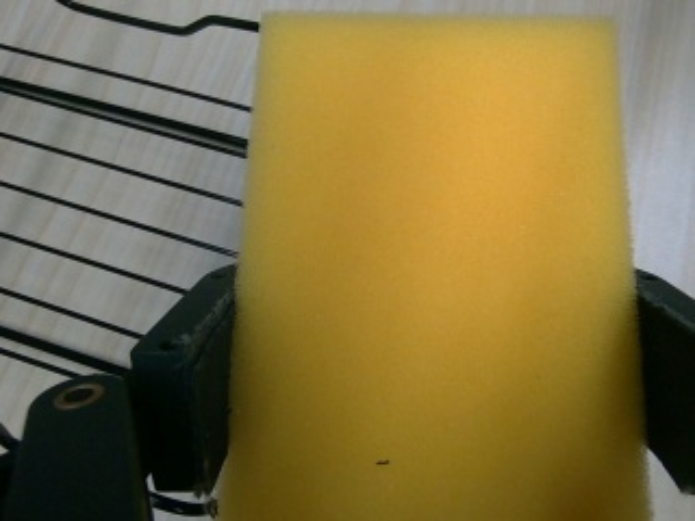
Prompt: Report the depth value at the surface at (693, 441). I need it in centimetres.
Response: Approx. 6.7 cm

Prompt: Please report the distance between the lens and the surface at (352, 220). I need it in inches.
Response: Approx. 3.1 in

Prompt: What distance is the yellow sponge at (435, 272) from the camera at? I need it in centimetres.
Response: Approx. 7.8 cm

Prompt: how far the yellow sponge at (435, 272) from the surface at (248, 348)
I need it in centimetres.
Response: Approx. 3.4 cm

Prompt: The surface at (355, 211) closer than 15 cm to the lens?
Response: Yes

